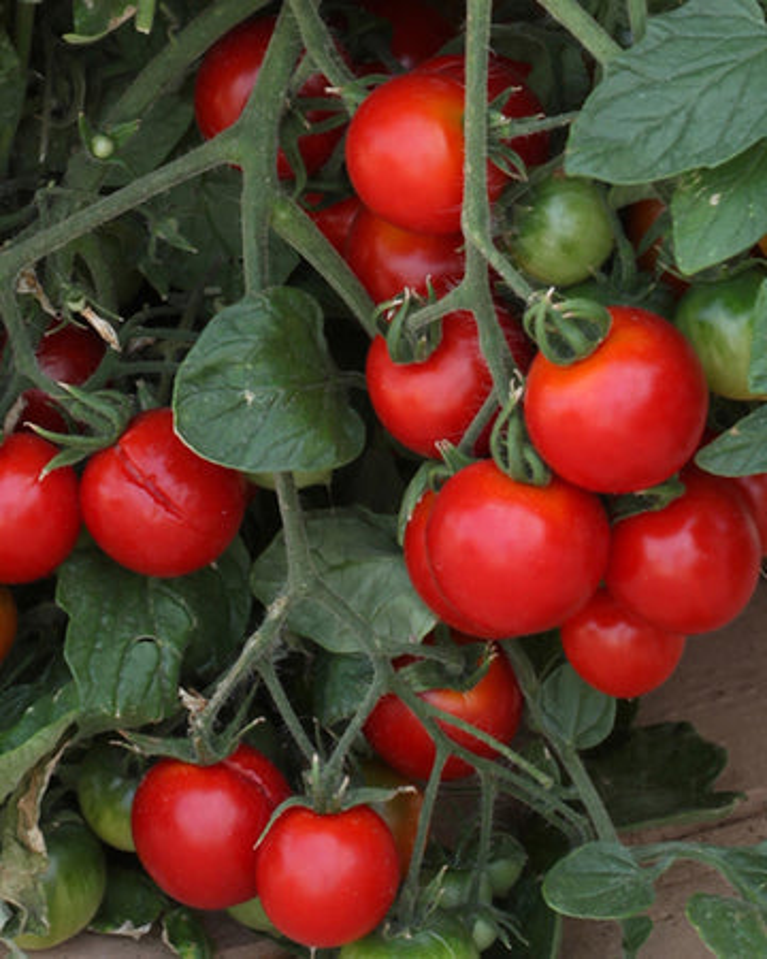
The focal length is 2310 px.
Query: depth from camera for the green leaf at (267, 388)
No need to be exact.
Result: 16 inches.
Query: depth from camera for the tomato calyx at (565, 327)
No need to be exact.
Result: 14 inches.
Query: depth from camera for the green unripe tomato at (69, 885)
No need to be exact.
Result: 18 inches.
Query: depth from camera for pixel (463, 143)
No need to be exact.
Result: 15 inches.
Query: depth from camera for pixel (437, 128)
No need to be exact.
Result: 15 inches.
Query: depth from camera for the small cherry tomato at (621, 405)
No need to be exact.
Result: 14 inches.
